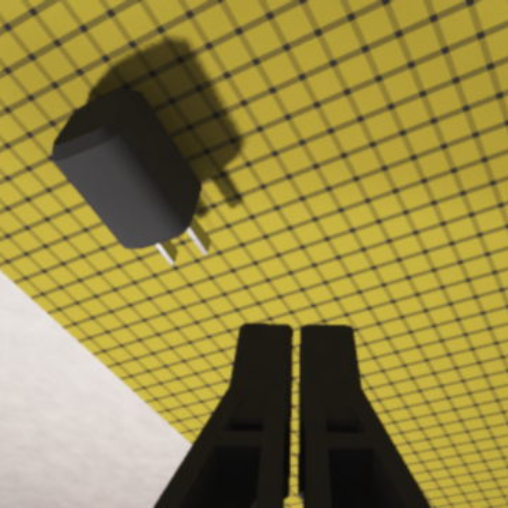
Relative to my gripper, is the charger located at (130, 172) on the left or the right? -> left
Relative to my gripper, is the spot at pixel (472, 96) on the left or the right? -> right
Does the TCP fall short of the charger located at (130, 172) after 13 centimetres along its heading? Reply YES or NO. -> NO.
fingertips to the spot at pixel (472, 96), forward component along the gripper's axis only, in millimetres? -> Roughly 90 millimetres.
